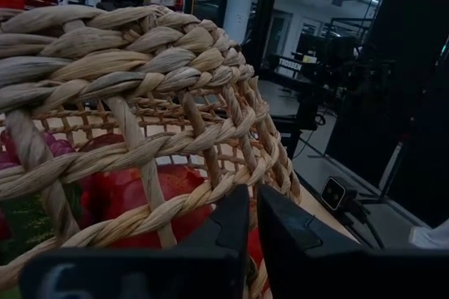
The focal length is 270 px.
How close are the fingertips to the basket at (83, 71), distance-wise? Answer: 7.8 centimetres
